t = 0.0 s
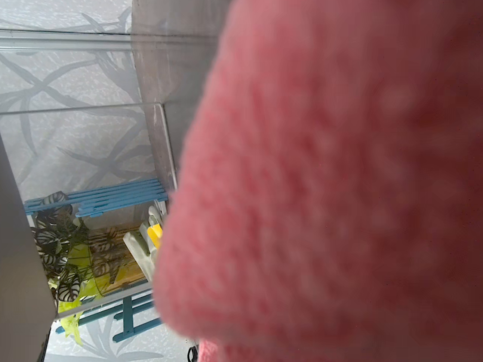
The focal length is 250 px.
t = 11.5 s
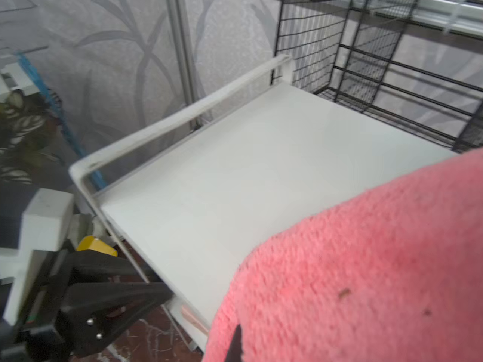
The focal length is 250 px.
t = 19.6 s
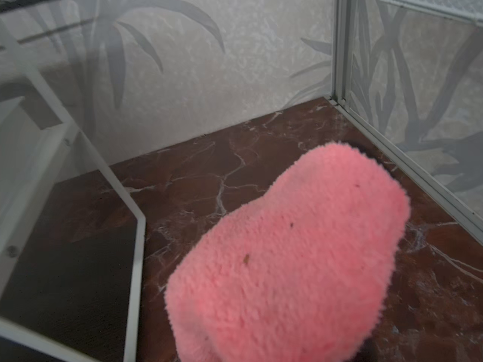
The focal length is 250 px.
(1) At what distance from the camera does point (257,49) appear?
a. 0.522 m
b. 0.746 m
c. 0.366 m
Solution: a
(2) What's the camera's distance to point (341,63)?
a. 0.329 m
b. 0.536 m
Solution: b
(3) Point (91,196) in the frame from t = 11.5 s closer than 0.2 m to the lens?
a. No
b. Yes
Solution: b
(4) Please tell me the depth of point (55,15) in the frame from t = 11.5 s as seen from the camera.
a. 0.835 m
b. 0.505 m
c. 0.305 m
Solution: b
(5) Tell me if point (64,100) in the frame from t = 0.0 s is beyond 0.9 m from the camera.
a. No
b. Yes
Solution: a
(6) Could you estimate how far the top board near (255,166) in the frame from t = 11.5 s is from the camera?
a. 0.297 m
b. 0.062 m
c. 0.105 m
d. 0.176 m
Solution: d
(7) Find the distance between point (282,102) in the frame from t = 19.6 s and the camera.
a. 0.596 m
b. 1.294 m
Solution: a
